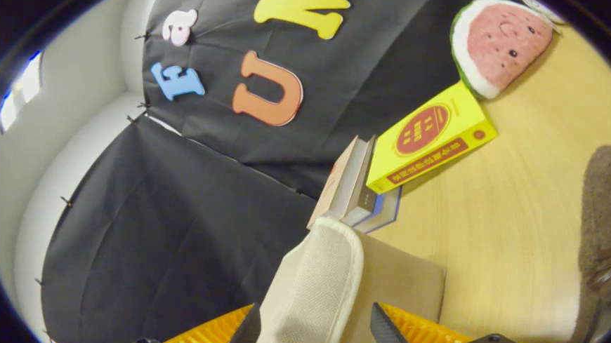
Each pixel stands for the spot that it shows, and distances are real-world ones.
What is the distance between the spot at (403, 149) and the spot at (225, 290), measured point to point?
Around 39.6 inches, point to point.

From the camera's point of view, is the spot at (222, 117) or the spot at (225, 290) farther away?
The spot at (222, 117) is further away.

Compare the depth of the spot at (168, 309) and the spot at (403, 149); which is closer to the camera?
The spot at (403, 149) is the nearer one.

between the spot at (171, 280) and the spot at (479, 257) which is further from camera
The spot at (171, 280) is further.

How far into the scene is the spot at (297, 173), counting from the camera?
It's roughly 41.1 inches from the lens.

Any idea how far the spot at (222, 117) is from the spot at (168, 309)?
I'd say 44.0 inches.

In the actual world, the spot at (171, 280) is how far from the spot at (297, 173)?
The distance is about 34.4 inches.

